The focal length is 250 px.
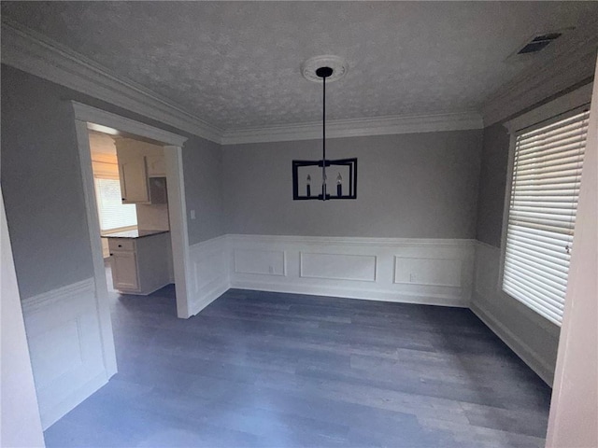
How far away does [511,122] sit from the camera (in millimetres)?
2418

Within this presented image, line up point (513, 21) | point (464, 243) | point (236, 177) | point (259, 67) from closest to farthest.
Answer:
point (513, 21) < point (259, 67) < point (464, 243) < point (236, 177)

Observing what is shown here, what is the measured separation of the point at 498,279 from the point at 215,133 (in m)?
3.85

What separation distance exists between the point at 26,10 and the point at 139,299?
334 cm

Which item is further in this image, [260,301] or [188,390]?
[260,301]

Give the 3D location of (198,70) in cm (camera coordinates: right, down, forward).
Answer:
(-76, -117, 192)

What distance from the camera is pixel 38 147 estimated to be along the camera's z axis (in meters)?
1.61

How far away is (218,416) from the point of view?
1.73m

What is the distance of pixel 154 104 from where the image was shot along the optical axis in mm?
2455

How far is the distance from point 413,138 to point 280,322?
2789 millimetres

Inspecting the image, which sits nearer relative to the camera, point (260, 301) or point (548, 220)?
point (548, 220)

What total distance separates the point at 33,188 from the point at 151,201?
2.44 metres

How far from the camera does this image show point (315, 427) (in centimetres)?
165

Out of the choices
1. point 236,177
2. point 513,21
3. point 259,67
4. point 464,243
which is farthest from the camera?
point 236,177

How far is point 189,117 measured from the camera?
2.95 metres

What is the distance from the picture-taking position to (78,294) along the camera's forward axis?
6.15 ft

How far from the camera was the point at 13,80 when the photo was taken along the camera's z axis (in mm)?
1493

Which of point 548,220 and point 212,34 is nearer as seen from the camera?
point 212,34

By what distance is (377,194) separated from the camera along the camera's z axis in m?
3.38

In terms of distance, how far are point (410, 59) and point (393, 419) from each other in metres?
2.48

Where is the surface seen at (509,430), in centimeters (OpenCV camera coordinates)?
(132, 130, 159)

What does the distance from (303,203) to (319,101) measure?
144 cm

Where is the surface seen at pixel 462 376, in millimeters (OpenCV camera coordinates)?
(1334, 1243, 2057)
